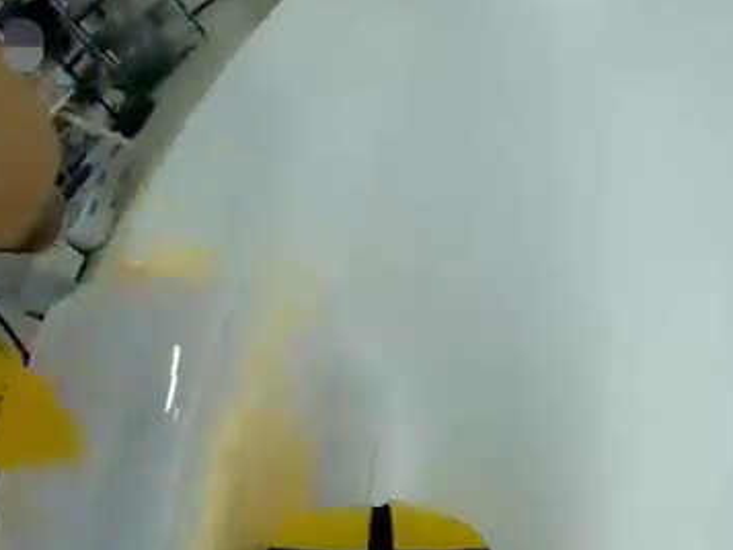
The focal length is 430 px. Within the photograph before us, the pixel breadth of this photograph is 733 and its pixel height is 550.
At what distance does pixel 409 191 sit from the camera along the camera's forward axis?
0.210 metres

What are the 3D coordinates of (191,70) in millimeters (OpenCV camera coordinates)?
(-1467, -1762, 3182)

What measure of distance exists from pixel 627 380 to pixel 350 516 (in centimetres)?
9.8

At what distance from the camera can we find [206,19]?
14.395 ft

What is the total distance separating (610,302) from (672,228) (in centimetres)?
4.4

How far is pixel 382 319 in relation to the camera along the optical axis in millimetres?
177

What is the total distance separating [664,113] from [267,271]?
223 millimetres

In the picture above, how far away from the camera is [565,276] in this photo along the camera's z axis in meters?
0.152

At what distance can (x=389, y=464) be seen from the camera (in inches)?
5.59

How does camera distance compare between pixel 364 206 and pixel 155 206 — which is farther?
pixel 155 206

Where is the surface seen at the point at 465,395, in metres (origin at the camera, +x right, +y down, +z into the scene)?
(0.034, 0.042, 0.144)

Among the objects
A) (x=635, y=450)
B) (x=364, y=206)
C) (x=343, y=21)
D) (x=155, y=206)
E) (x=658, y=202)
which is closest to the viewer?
(x=635, y=450)

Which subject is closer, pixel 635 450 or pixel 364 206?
pixel 635 450

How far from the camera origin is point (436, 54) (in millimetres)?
276

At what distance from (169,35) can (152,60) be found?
337mm

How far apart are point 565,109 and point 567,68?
43mm

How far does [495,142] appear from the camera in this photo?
204 mm

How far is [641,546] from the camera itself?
9.1 centimetres

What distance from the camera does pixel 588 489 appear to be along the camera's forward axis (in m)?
0.109

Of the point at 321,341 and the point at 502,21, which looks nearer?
the point at 321,341

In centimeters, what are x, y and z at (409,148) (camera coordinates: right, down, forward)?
(2.3, -6.9, 22.8)

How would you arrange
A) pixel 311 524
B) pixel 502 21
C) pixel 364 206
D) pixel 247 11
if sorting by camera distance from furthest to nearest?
pixel 247 11 → pixel 502 21 → pixel 364 206 → pixel 311 524

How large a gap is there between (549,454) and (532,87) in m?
0.194
